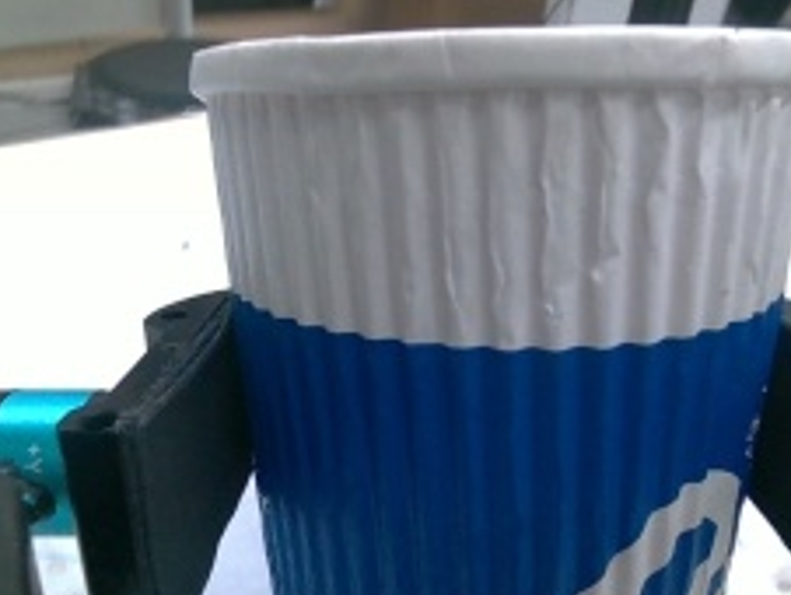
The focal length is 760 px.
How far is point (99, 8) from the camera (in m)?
1.700
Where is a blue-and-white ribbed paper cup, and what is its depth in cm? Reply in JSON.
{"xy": [502, 351], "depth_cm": 6.6}
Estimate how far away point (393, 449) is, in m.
0.072
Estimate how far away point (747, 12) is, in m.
3.707
